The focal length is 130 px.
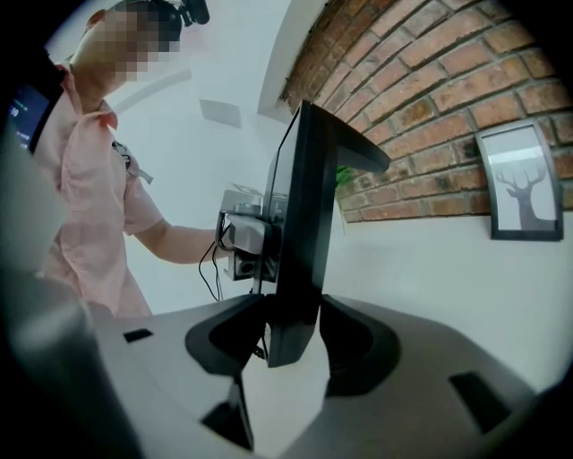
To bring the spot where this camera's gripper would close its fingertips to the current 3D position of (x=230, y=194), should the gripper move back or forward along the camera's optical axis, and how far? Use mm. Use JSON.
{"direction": "forward", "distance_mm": 81}

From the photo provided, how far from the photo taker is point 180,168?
503 mm

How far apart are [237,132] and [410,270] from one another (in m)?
0.872

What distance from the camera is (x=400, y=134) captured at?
9.58 inches

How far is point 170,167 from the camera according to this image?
1.593 feet

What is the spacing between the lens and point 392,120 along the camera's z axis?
0.240 meters

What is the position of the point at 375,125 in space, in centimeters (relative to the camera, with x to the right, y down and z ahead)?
(24.2, -29.5, 28.6)

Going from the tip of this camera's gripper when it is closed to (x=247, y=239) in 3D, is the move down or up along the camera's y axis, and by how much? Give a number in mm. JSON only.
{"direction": "up", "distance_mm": 44}

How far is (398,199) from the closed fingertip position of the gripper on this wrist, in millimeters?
440

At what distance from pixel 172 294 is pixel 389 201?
0.945 m

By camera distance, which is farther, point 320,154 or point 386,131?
point 386,131

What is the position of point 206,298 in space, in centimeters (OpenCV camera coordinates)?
(-37.1, 30.9, 50.7)

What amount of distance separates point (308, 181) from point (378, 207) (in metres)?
0.456

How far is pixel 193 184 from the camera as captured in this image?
0.521m

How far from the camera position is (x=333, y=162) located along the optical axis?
0.309ft

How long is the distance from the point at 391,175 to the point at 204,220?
2.333 feet

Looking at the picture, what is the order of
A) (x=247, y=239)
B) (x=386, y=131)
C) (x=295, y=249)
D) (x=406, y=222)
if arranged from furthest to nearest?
1. (x=406, y=222)
2. (x=386, y=131)
3. (x=247, y=239)
4. (x=295, y=249)

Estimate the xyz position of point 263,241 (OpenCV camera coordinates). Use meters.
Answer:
(-0.021, 0.010, 0.108)

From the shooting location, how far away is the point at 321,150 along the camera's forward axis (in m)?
0.089

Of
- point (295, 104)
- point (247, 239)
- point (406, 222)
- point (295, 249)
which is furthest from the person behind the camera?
point (295, 104)

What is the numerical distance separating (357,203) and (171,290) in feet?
2.928

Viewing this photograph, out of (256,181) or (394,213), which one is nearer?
(394,213)

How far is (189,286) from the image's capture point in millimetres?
490

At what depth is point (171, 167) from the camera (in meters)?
0.487

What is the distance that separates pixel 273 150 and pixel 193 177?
0.385 m

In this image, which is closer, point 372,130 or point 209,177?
point 372,130

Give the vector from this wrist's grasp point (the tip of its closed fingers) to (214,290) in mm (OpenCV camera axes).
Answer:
(-321, 214, 408)
